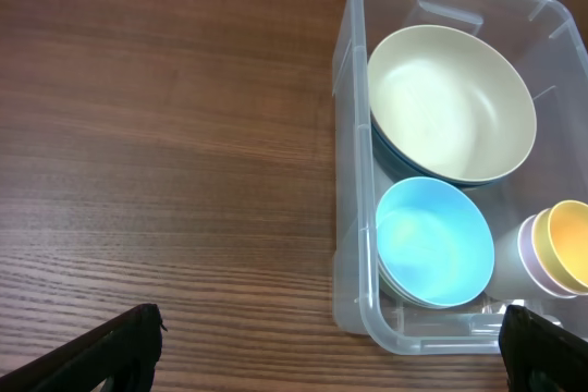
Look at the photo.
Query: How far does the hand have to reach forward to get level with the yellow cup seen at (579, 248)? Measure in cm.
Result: 17.9 centimeters in the pointing direction.
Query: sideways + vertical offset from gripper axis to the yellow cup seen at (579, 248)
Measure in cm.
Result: You'd move 21.2 centimeters to the right and 9.9 centimeters down.
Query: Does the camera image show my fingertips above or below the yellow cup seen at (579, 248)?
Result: In the camera image, the fingertips are below the yellow cup seen at (579, 248).
